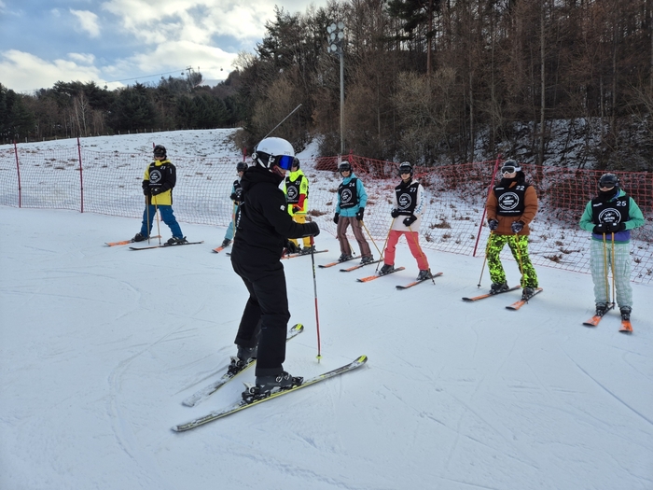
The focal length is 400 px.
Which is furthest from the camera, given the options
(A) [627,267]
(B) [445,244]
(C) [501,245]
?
(B) [445,244]

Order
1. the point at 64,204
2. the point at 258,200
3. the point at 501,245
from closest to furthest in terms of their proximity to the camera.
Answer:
the point at 258,200, the point at 501,245, the point at 64,204

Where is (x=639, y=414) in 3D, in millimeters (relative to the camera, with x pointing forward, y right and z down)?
(2904, 2249, 1220)

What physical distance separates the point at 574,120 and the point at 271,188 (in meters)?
18.7

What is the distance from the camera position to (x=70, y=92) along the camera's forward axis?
53719 millimetres

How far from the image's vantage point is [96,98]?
2062 inches

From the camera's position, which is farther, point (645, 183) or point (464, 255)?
point (645, 183)

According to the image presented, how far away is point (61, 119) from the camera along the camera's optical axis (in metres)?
48.4

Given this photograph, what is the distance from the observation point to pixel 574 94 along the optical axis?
1606cm

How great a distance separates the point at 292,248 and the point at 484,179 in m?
13.9

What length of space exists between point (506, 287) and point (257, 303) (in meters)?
3.97

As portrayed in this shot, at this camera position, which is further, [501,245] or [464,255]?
[464,255]

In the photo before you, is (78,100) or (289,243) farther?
(78,100)

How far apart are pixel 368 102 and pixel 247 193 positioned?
19892 mm

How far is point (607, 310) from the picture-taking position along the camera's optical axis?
4.92m

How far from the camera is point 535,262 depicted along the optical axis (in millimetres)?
8094

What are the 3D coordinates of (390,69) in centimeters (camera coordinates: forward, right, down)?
(2139, 338, -928)

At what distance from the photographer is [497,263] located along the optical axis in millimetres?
5684

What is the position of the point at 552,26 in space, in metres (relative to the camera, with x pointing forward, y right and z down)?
(15.88, 8.89, -8.58)

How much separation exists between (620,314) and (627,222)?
1088mm

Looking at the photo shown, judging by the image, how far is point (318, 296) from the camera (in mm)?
5566

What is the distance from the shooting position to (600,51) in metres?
15.1

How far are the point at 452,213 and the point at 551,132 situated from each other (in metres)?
7.67
